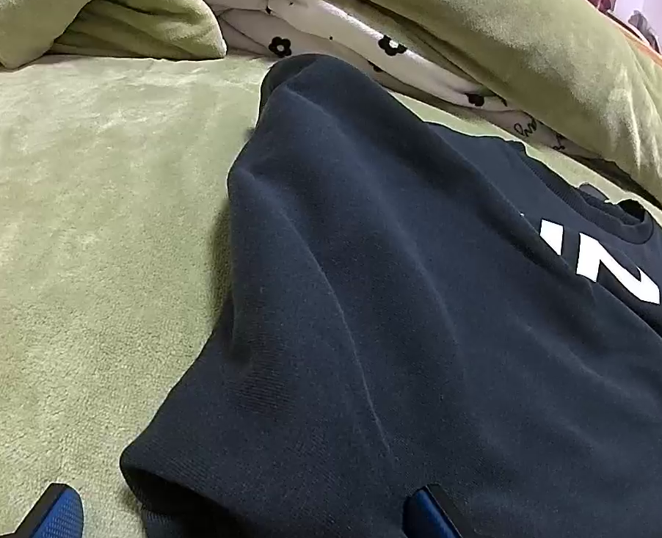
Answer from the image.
Tell me if the dark navy sweatshirt seen at column 437, row 314 is nearer to the camera than 22 centimetres. Return a boolean.
Answer:
true
Find the white flowered cloth. Give the pixel, then the depth in centimetres.
Answer:
column 347, row 34, 41.4 centimetres
Distance from the spot at column 128, row 144 to the spot at column 191, row 134 (centimetres)?
Answer:
3.9
